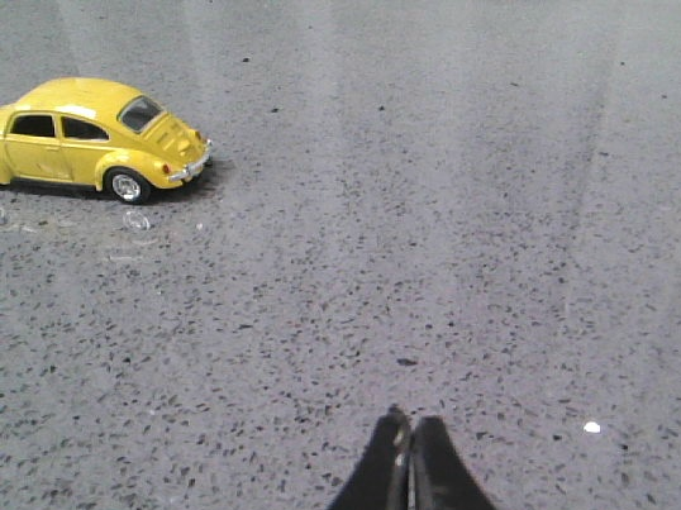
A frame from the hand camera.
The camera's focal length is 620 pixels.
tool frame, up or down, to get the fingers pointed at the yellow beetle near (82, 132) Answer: up
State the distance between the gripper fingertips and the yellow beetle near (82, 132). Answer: 211 millimeters
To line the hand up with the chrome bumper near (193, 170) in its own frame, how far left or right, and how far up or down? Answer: 91 millimeters left and 26 millimeters up
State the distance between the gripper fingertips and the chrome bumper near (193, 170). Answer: 194 millimeters
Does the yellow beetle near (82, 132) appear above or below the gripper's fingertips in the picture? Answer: above
